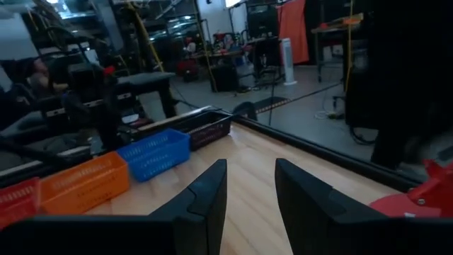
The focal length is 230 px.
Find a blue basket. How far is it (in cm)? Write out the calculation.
Position in the image: (161, 151)
Endpoints: (129, 166), (188, 141)
Size in the image = √((188 - 129)² + (166 - 141)²) = 64 px
Actual size ≈ 13.7 cm
Depth = focal length × actual size / size in the image = 230 × 13.7 / 64 = 49.2 cm
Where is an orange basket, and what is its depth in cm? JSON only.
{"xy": [78, 188], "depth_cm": 41.2}
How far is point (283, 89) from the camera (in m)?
4.368
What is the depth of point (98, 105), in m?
0.514
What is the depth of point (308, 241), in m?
0.070
